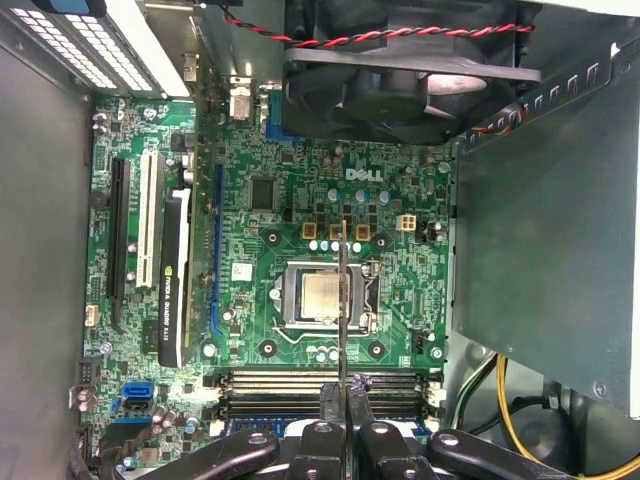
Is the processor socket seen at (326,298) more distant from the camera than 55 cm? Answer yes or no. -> No.
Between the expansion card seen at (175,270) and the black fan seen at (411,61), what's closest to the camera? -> black fan
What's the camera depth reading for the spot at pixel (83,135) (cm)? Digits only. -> 25.2
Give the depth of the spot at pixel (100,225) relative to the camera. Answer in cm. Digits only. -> 25.6
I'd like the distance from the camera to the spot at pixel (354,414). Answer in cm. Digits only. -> 12.3
